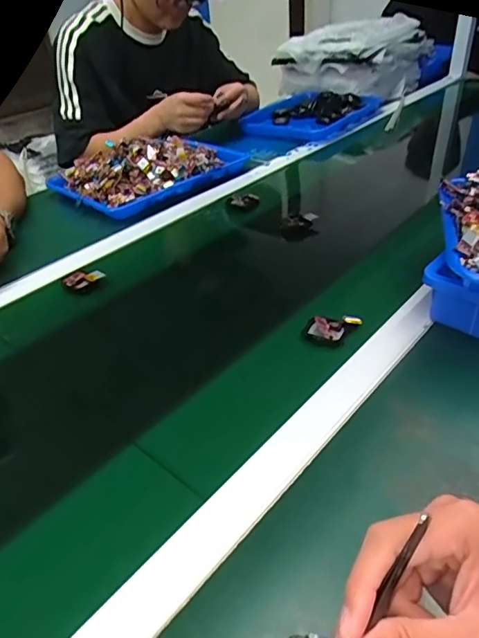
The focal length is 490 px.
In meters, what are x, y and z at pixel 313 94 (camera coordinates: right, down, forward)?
(0.201, -0.611, 1.336)

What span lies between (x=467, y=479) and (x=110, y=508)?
0.286 metres

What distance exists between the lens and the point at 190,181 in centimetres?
88.6

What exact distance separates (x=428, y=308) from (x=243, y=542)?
1.115 ft

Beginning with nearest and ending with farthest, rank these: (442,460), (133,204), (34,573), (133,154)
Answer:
(34,573) < (442,460) < (133,204) < (133,154)

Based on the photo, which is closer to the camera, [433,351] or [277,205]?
[433,351]

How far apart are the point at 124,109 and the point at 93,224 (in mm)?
452

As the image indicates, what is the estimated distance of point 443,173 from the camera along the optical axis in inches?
73.99

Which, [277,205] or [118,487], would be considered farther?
[277,205]

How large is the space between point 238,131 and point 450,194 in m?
0.663

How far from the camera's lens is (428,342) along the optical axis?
519 millimetres

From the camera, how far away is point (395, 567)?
0.766 feet

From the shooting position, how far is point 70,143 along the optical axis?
3.772 ft

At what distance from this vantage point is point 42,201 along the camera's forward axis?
0.907m

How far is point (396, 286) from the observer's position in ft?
2.246

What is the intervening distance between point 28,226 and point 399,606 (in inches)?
31.74

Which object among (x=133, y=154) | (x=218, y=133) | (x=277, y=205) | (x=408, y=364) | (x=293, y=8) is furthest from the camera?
(x=277, y=205)

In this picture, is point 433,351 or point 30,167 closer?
point 433,351

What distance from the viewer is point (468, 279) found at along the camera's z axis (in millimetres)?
455

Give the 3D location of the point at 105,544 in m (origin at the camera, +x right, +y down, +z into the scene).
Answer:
(-0.103, 0.173, 0.376)

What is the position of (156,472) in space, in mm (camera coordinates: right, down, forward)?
(-70, 128, 411)

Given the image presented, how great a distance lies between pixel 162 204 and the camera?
848 mm

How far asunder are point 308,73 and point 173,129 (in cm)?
48.3
